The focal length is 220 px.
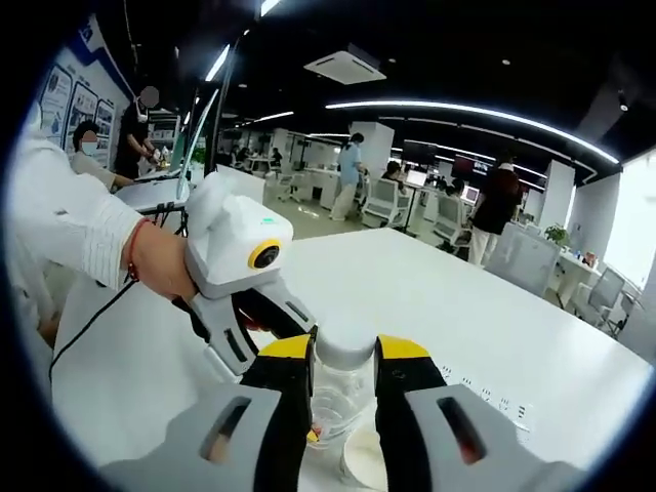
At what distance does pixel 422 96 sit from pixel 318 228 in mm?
3201

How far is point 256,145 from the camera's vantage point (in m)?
4.862

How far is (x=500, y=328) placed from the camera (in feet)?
1.196

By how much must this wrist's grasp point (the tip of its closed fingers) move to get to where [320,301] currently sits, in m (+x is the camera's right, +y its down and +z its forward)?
(-0.047, 0.065, 0.274)

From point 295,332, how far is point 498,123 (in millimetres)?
5233

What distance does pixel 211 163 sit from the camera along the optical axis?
1.667 ft

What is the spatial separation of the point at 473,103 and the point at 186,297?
167.32 inches

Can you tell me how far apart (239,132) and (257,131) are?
0.485m

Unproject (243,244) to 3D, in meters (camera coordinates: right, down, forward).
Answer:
(-0.057, 0.003, 0.121)

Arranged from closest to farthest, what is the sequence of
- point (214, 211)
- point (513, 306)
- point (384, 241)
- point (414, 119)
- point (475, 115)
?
1. point (214, 211)
2. point (513, 306)
3. point (384, 241)
4. point (475, 115)
5. point (414, 119)

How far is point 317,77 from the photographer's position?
3.283 metres

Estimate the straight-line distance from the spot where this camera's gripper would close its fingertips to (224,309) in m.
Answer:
0.094

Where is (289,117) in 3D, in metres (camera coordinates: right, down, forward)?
(-1.284, -3.173, 4.900)

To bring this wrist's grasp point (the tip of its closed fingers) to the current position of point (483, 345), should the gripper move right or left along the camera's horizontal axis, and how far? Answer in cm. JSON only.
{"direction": "right", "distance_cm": 27.1}

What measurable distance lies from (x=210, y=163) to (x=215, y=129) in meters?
0.098

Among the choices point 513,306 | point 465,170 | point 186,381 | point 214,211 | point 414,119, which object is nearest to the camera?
point 214,211

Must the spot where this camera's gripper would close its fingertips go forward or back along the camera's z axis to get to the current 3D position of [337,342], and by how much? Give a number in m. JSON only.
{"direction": "back", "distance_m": 0.024}

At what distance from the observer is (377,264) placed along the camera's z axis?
0.603 meters

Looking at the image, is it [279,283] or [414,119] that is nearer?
[279,283]

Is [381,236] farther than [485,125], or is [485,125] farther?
[485,125]

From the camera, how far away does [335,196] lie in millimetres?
4107

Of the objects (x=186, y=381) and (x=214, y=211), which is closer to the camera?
(x=214, y=211)

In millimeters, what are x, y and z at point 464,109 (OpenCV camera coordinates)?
(2215, -2288, 2820)

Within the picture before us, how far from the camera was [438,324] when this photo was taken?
37.7 cm

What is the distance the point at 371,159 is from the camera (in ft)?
16.872

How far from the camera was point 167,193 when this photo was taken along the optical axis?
0.400 m

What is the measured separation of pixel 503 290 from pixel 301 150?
208.13 inches
